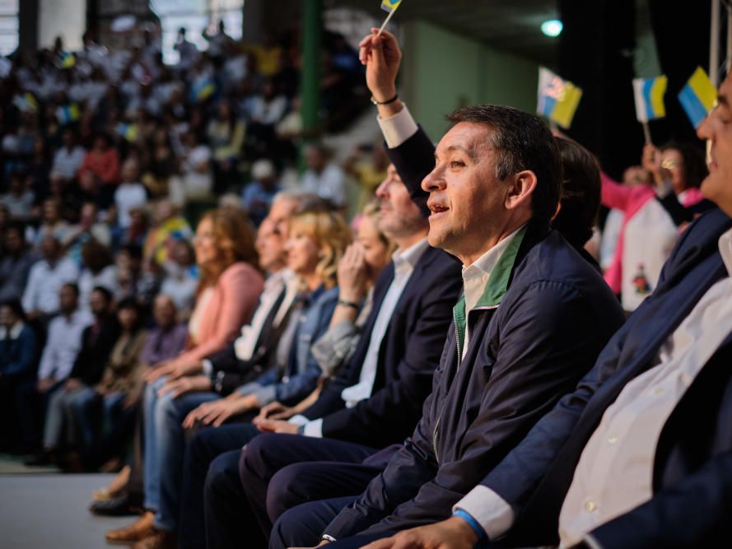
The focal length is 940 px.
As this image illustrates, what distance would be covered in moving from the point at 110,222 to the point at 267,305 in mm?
5756

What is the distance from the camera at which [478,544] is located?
1448 mm

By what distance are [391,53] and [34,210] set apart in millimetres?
7706

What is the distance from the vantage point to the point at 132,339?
5915mm

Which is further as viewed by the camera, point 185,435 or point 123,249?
point 123,249

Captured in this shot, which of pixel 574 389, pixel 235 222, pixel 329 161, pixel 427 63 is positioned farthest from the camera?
pixel 427 63

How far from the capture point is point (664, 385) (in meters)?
1.25

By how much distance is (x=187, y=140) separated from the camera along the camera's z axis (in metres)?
10.7

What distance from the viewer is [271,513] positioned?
222cm

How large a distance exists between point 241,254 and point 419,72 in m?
7.64

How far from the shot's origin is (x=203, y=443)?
2884mm

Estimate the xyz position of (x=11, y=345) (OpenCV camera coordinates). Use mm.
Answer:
(-2359, 471, 6283)

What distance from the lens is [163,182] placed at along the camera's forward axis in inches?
400

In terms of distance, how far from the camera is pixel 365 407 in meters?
2.44

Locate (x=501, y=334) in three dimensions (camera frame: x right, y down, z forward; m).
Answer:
(0.24, 0.11, 1.67)

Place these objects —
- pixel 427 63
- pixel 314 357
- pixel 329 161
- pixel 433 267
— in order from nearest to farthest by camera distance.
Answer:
pixel 433 267 < pixel 314 357 < pixel 329 161 < pixel 427 63

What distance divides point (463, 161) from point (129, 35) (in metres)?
12.5

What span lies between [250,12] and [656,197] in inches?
457

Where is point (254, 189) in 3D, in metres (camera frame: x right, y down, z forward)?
(-1.10, -0.84, 9.30)

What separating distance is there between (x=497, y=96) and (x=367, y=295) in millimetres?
9712

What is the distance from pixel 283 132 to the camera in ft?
33.5

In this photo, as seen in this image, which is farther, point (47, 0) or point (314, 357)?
point (47, 0)

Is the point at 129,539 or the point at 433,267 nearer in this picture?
the point at 433,267
